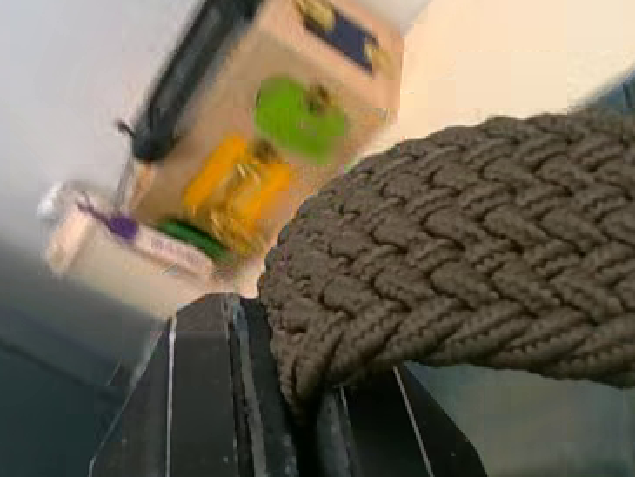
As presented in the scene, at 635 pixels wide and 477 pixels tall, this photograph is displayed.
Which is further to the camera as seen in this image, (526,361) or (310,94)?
(310,94)

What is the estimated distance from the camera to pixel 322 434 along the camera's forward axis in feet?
0.213

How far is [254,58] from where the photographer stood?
565 millimetres

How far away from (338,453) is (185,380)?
0.017 m

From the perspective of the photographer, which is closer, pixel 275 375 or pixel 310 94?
pixel 275 375

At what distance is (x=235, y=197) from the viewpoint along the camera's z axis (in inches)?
25.94

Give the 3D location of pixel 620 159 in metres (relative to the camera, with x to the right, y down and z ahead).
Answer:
(0.030, -0.008, 0.074)

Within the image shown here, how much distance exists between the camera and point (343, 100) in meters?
0.579

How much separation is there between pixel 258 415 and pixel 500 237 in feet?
0.096

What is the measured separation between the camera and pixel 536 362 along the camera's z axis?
0.066 m

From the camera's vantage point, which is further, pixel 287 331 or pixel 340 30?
pixel 340 30

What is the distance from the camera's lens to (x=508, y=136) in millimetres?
76

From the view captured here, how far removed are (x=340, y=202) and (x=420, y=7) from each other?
574 millimetres

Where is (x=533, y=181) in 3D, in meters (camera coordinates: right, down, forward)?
(0.021, -0.006, 0.072)

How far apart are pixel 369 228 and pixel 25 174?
832mm

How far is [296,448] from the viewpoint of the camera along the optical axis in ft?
0.213

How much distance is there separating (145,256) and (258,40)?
238 mm

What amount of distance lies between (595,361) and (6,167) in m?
0.861

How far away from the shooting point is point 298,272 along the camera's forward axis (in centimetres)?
7.6

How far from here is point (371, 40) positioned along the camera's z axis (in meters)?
0.619

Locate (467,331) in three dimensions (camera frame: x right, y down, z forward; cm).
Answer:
(1.4, 0.9, 6.6)
